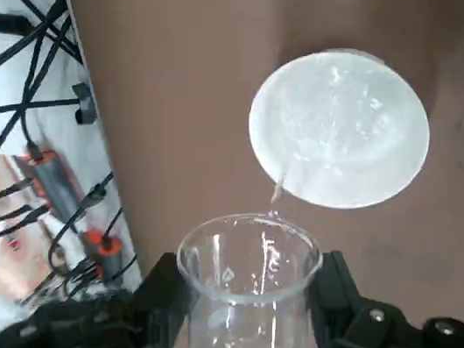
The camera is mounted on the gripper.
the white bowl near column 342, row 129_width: 12 centimetres
